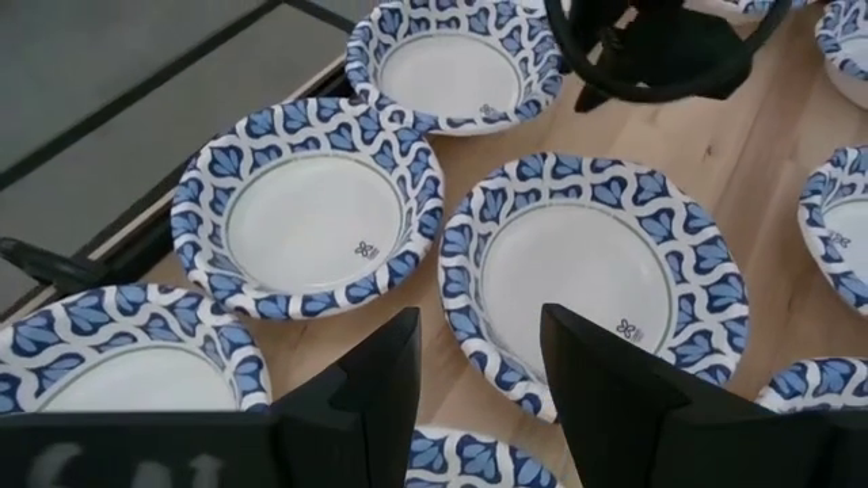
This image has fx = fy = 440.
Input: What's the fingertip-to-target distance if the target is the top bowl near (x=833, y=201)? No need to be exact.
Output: 0.39 meters, roughly.
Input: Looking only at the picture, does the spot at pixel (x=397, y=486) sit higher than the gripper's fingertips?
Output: No.
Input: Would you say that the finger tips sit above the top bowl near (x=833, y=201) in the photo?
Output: No.
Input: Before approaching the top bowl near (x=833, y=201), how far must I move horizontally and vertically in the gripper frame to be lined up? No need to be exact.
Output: The gripper should go 0.30 meters right and 0.03 meters down.
